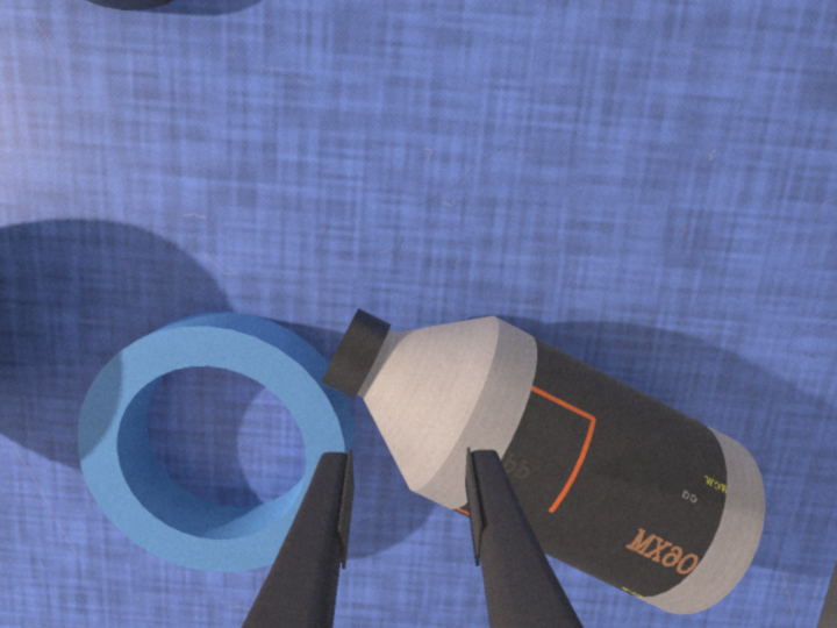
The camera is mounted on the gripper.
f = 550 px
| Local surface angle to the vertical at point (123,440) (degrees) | 0 deg |
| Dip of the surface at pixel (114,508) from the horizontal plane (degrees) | 0 deg |
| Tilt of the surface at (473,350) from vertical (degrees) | 28 deg |
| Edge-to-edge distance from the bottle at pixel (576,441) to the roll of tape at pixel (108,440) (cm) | 0.9 centimeters |
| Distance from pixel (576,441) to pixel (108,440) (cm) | 17.9 centimeters |
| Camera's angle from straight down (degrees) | 13 deg |
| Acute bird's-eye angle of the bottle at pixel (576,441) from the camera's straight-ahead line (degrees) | 67 deg |
